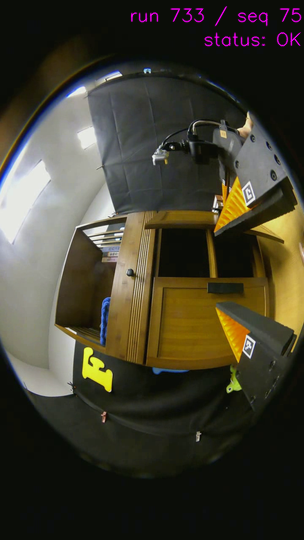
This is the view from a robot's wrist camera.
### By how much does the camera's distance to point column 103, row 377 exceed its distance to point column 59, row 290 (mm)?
114

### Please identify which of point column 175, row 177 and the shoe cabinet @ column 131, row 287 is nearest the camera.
shoe cabinet @ column 131, row 287

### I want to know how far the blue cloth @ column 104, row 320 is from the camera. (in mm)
449

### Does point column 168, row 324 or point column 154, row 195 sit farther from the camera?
point column 154, row 195

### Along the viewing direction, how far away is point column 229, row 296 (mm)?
350

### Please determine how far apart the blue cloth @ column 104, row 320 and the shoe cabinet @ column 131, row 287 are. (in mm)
186

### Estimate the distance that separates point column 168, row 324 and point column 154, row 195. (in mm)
1205

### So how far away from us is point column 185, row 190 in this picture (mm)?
1056

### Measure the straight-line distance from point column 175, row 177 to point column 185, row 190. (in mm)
167

